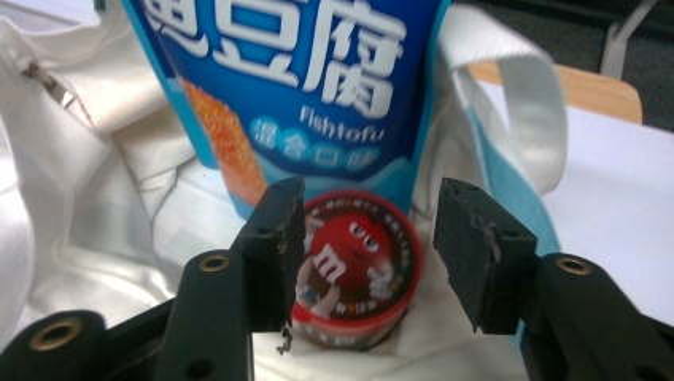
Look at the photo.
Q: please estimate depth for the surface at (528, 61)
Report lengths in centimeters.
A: Close to 12.0 centimeters.
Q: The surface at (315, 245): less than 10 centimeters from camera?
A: no
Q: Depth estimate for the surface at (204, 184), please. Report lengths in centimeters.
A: The depth is 25.8 centimeters.
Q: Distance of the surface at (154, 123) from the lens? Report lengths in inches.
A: Estimated at 9.8 inches.
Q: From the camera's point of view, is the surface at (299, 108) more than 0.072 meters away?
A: yes
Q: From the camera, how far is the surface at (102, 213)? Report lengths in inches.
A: The camera is 8.4 inches from the surface at (102, 213).
